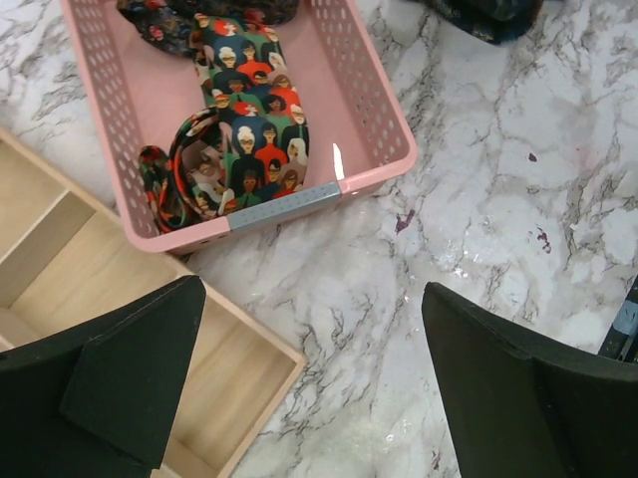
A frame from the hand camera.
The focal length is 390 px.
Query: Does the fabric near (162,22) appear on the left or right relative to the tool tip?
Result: It's left for the fabric near (162,22).
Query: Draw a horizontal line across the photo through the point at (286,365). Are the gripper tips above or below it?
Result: In the photo, the gripper tips are above the point at (286,365).
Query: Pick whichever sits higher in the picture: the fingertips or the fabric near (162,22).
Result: In the picture, the fabric near (162,22) appears higher than the fingertips.
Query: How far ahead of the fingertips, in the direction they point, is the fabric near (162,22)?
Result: Approx. 0.277m.
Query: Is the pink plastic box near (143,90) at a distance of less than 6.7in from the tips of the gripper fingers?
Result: Nope.
